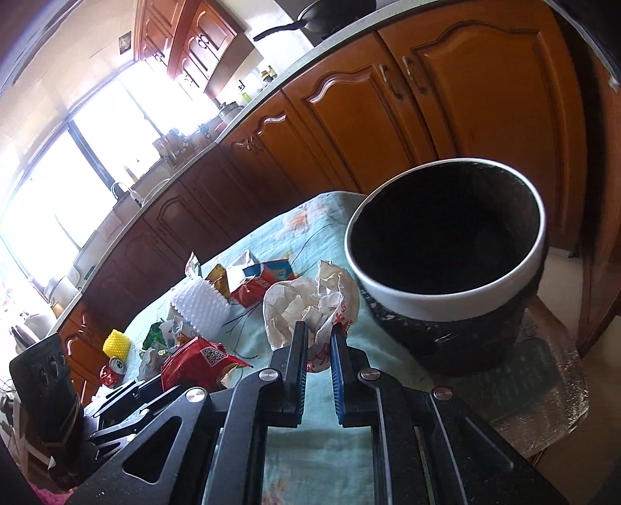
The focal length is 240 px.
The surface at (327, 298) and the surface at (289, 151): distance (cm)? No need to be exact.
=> Approximately 104 cm
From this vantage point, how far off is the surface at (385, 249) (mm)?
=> Approximately 276 mm
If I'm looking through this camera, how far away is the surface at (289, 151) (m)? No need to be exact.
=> Approximately 1.01 m
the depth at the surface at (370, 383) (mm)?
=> Approximately 76 mm
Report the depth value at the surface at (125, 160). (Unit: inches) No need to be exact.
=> Approximately 57 in
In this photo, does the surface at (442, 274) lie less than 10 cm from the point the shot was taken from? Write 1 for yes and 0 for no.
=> 0
